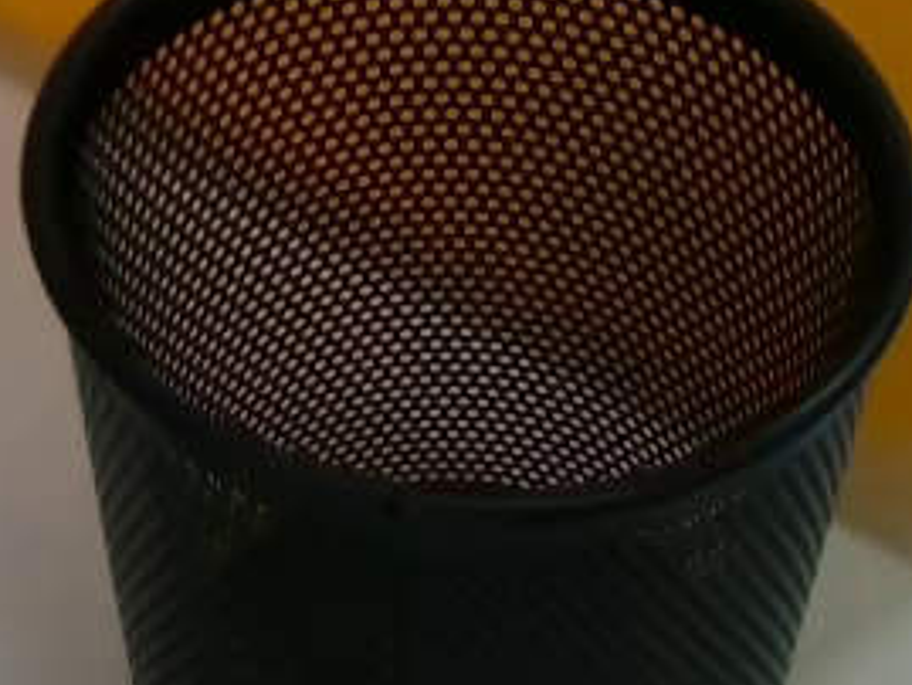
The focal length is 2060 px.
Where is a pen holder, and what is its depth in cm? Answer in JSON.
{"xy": [466, 493], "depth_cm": 17.1}
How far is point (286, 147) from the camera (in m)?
0.23
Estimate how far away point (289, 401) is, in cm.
26.3
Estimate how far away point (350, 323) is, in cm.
25.8
